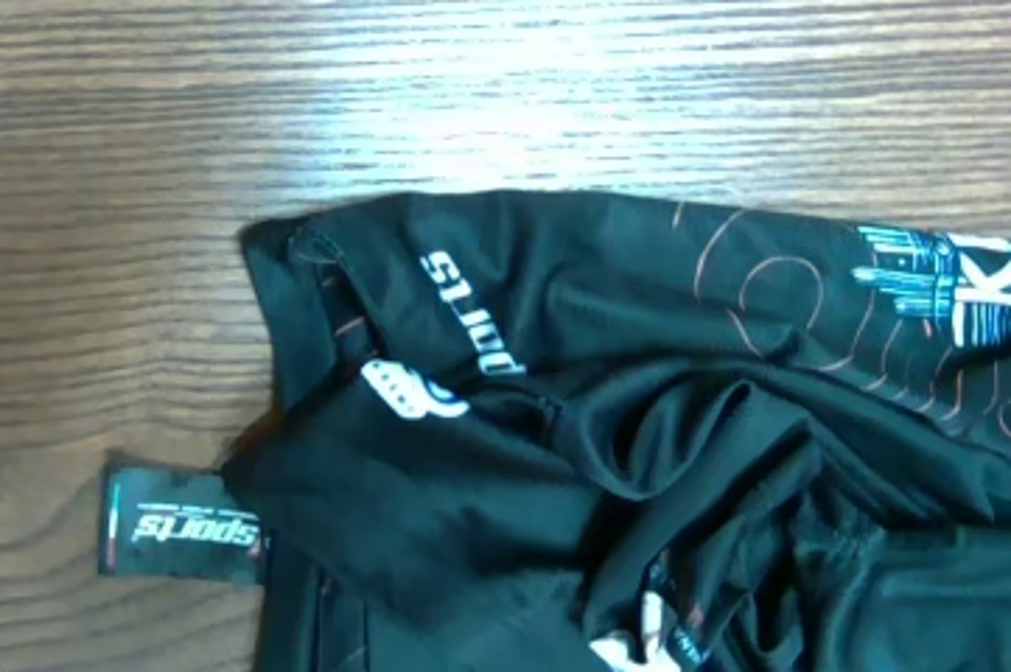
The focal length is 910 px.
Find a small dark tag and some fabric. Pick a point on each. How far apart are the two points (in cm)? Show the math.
Small dark tag: pixel (175, 533), depth ≈ 24.5 cm
Fabric: pixel (933, 455), depth ≈ 25.7 cm
Gap in the image plane ≈ 21.3 cm
Depth gap = 25.7 − 24.5 = 1.2 cm
Total distance = √(gap in the image plane² + depth gap²) = √(21.3² + 1.2²) = 21.3 cm
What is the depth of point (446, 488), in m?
0.242
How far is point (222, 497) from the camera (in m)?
0.245
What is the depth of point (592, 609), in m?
0.248
